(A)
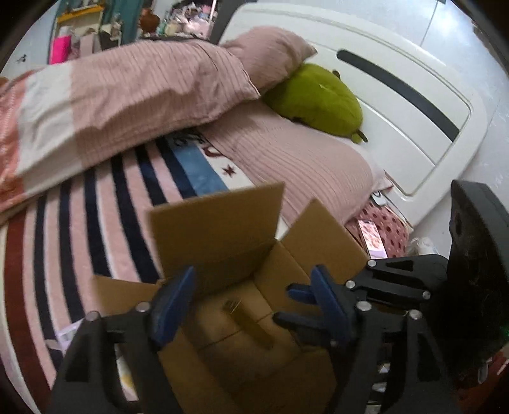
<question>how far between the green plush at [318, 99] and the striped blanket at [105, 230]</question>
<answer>604 millimetres</answer>
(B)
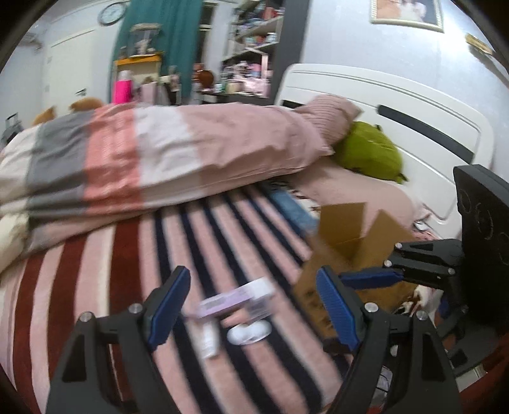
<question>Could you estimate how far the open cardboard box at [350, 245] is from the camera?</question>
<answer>332 millimetres</answer>
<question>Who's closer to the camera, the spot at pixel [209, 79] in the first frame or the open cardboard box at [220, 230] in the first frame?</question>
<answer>the open cardboard box at [220, 230] in the first frame</answer>
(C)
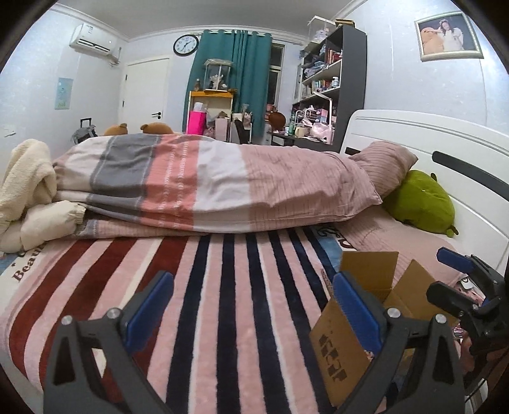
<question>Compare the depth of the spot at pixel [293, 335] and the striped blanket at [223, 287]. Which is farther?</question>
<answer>the striped blanket at [223, 287]</answer>
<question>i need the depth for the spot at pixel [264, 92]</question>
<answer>2407 millimetres</answer>
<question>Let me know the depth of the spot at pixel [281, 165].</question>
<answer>629 millimetres</answer>
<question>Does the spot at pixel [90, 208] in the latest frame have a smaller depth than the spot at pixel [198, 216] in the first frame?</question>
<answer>no</answer>
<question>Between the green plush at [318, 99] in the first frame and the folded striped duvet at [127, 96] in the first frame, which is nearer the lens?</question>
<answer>the folded striped duvet</answer>
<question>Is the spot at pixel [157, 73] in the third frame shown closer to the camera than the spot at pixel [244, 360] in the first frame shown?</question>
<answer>no</answer>
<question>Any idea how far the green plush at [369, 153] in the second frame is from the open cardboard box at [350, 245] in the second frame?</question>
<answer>489 millimetres</answer>
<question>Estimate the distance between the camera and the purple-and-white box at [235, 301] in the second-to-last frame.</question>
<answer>276 millimetres</answer>
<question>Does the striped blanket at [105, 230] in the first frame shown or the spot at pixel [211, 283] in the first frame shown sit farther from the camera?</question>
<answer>the striped blanket at [105, 230] in the first frame shown</answer>
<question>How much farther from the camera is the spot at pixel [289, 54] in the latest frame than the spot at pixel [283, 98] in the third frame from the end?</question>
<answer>1686 millimetres</answer>
